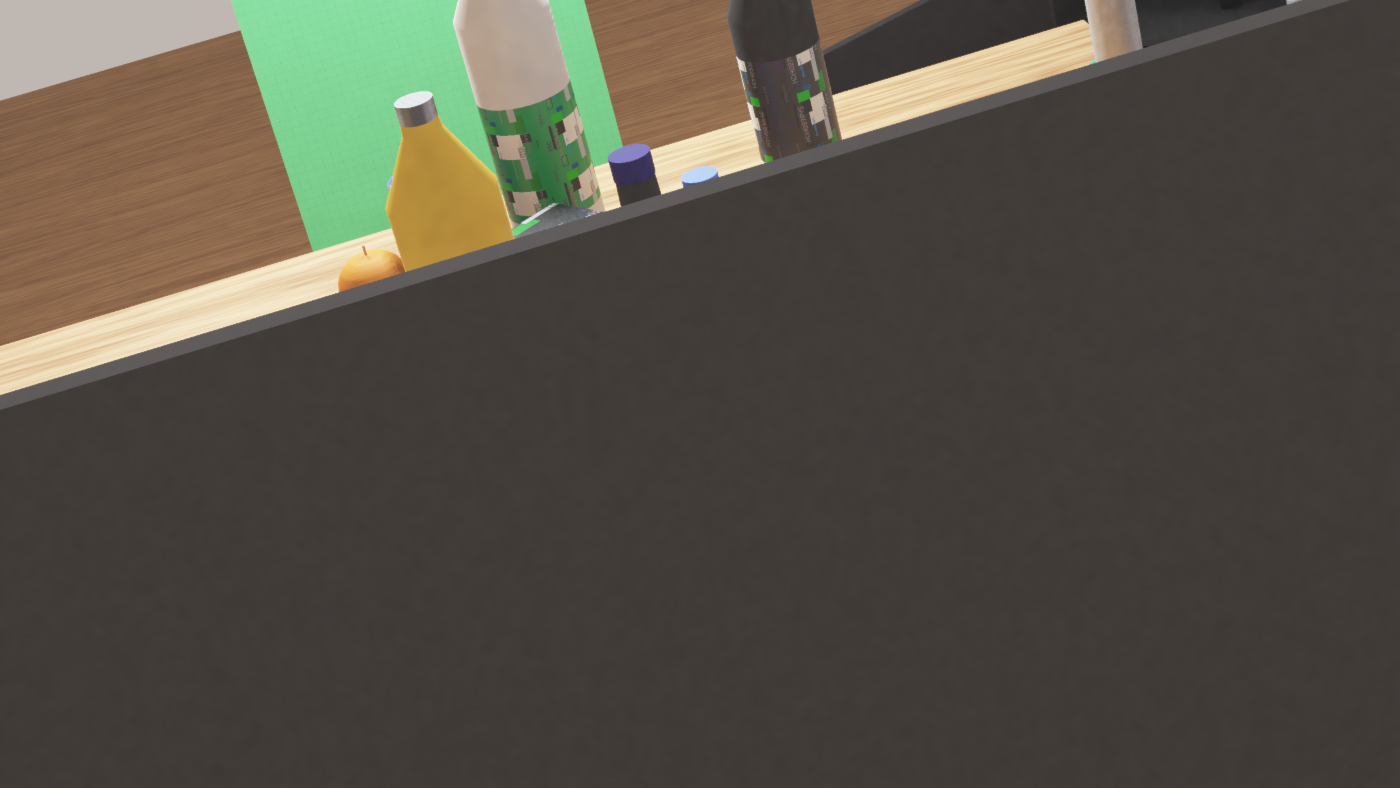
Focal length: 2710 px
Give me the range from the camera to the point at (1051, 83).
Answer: 149 cm
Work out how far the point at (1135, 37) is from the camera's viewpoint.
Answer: 247 cm
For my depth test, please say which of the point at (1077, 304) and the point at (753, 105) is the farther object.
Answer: the point at (753, 105)
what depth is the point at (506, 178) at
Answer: 246 cm
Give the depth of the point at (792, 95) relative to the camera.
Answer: 240 cm
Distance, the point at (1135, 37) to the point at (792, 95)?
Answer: 33 cm
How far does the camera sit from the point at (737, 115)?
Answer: 526 cm
